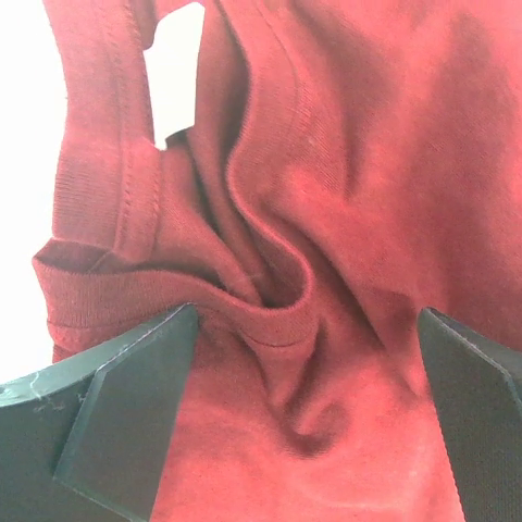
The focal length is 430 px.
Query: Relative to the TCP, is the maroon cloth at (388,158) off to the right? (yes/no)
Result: Yes
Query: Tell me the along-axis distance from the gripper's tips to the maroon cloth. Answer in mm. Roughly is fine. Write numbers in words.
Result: Twenty-four millimetres
